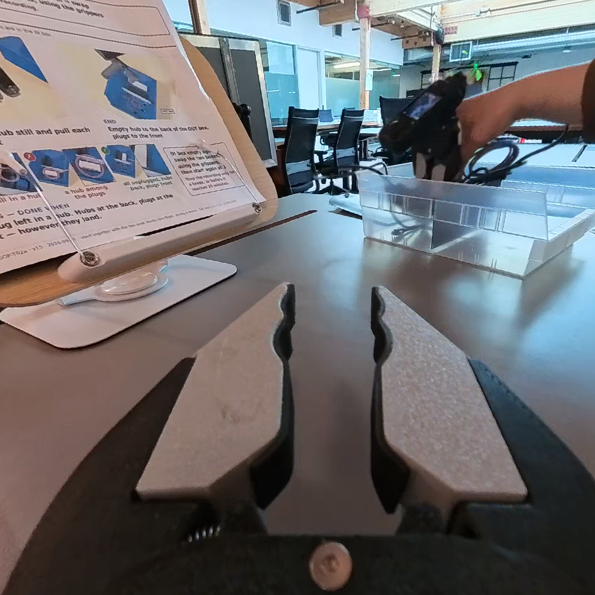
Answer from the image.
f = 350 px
Query: Is point (425, 328) further back in the scene than point (17, 383)?
a. Yes b. No
Result: b
Query: What's the depth of point (132, 325) in this frame?
a. 380 mm b. 831 mm
Result: a
Query: Let me know how far beyond point (22, 362) point (567, 243) sits along the viewing direction.
a. 196 mm b. 122 mm c. 47 mm d. 76 mm
Result: d
Query: What depth would a depth sensor at the camera report for point (270, 362)?
a. 93 mm b. 177 mm c. 49 mm
Result: a
Query: What's the depth to point (95, 95)?
a. 352 mm b. 87 mm c. 175 mm
Result: a
